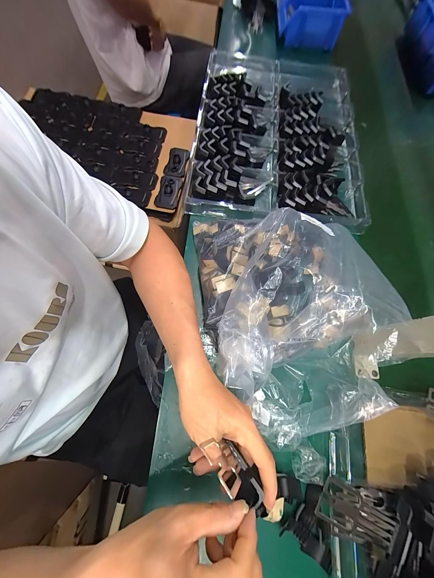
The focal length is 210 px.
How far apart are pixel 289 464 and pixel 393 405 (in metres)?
0.16

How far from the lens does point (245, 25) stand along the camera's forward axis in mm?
642

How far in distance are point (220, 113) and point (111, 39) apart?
515 mm

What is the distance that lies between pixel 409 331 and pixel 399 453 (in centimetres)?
19.2

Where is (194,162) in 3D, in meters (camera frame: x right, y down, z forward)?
(-0.045, -0.258, 0.437)

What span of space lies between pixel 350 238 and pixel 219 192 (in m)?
0.24

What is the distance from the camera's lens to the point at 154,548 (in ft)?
0.59

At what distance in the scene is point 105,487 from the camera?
2.278 feet

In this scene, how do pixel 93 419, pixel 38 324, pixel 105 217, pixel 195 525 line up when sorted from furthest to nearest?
1. pixel 93 419
2. pixel 105 217
3. pixel 38 324
4. pixel 195 525

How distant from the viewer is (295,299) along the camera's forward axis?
0.39m

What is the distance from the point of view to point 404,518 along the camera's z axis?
254 millimetres

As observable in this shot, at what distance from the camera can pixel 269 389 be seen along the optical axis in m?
0.32

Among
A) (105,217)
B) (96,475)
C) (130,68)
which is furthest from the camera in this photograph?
(130,68)

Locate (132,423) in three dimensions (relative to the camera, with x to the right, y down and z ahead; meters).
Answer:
(-0.169, 0.269, 0.431)

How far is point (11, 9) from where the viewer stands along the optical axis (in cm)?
92.5

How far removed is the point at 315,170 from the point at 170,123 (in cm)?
48.6

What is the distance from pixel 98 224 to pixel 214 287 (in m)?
0.17

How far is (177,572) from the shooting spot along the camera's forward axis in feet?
0.54

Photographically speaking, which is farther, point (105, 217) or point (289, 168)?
point (289, 168)

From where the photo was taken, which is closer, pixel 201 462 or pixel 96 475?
pixel 201 462

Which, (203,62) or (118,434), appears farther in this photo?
(203,62)

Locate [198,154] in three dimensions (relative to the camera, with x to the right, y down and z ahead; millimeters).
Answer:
(-39, -275, 439)

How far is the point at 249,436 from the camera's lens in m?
0.23
